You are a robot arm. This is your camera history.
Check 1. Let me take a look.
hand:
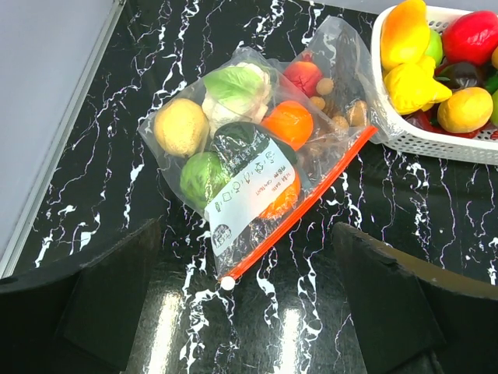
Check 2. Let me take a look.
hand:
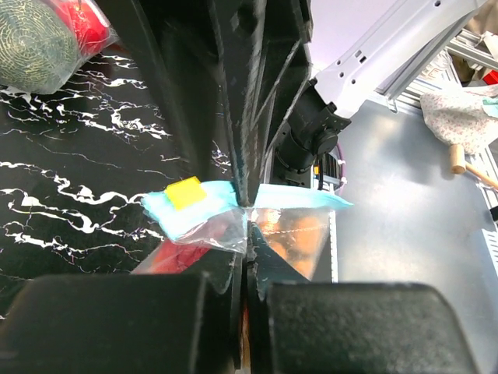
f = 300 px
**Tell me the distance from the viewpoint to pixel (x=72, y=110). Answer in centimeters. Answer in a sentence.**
The distance between the lens and pixel (x=72, y=110) is 45.6 centimetres.

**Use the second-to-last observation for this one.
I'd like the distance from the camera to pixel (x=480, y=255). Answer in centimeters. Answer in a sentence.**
The image puts pixel (x=480, y=255) at a depth of 42.6 centimetres.

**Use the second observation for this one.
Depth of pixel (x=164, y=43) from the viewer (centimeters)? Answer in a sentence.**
Pixel (x=164, y=43) appears at a camera distance of 11.8 centimetres.

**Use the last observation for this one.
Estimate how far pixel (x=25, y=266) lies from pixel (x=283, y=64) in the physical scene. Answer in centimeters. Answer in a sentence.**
The direct distance between pixel (x=283, y=64) and pixel (x=25, y=266) works out to 36.2 centimetres.

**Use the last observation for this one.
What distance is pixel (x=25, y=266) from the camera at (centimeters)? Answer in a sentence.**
The image puts pixel (x=25, y=266) at a depth of 33.6 centimetres.

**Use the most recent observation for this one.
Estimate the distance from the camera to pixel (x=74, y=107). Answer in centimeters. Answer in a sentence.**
Along the camera's viewing axis, pixel (x=74, y=107) is 46.0 centimetres out.

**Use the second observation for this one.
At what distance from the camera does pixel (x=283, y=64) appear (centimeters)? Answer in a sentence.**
Pixel (x=283, y=64) is at a depth of 13.5 centimetres.

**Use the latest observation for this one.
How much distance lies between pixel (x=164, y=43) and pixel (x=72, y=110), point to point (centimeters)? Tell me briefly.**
Straight-line distance, pixel (x=164, y=43) to pixel (x=72, y=110): 41.6 centimetres.

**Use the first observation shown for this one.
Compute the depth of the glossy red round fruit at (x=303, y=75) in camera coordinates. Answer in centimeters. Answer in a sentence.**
Measured from the camera, the glossy red round fruit at (x=303, y=75) is 41.8 centimetres away.

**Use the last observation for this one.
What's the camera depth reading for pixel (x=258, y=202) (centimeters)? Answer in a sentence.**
The camera is separated from pixel (x=258, y=202) by 14.6 centimetres.

